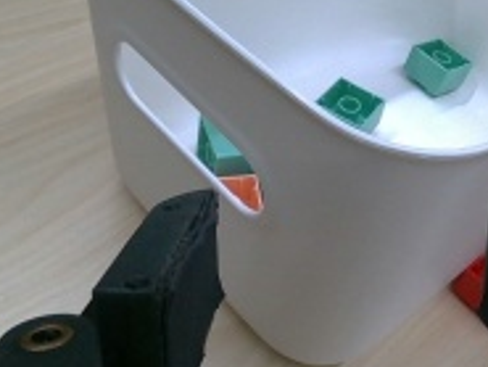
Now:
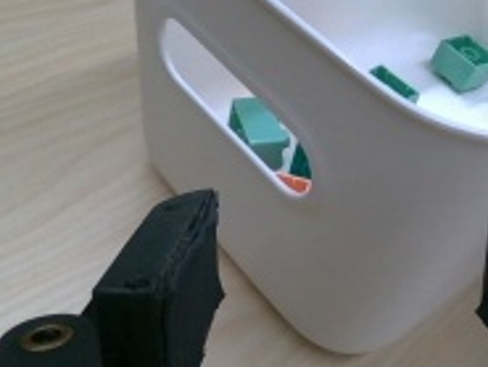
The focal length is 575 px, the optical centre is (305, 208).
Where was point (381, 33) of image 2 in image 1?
[348, 42]
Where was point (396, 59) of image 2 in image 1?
[368, 66]
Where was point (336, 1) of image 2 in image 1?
[304, 11]
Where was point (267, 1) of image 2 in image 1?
[207, 27]
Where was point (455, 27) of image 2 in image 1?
[427, 32]
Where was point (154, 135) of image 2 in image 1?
[122, 155]
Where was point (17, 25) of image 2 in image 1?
out of view
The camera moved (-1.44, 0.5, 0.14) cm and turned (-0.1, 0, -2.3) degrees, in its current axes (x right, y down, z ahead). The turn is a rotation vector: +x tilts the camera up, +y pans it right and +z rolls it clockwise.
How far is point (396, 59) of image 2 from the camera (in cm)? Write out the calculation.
In image 1: (368, 66)
Lens distortion: small
Without the rotation = (368, 66) rotated by (0.1, 0, 2.3) degrees = (374, 68)
Shift in x = 374 − 396 = -22 px
Pixels from centre = 374 − 305 = 69 px
Depth = (focal length × move right − pixels from centre × move ahead) ÷ shift = (575 × (-1.44) − 69 × 0.14) ÷ (-22) = (-828 − 9.66) ÷ (-22) = -837.66 ÷ (-22) = 38.1 cm
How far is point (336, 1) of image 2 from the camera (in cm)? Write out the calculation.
In image 1: (304, 11)
Lens distortion: small
Without the rotation = (304, 11) rotated by (0.1, 0, 2.3) degrees = (312, 10)
Shift in x = 312 − 336 = -24 px
Pixels from centre = 312 − 305 = 7 px
Depth = (focal length × move right − pixels from centre × move ahead) ÷ shift = (575 × (-1.44) − 7 × 0.14) ÷ (-24) = (-828 − 0.98) ÷ (-24) = -828.98 ÷ (-24) = 34.5 cm
